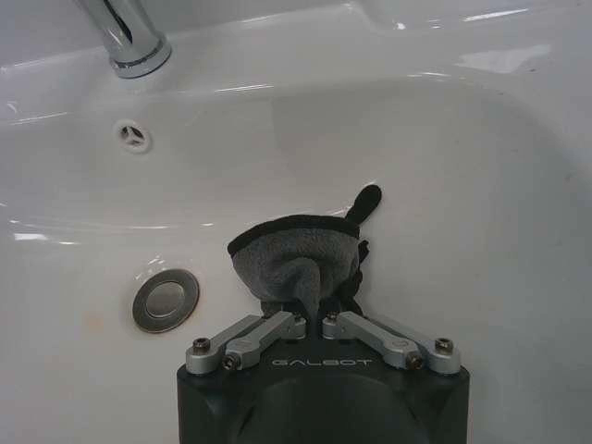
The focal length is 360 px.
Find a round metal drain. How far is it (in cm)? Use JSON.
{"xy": [165, 301], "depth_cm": 30.5}
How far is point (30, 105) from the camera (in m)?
0.303
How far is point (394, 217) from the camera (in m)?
0.259
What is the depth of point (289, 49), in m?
0.263
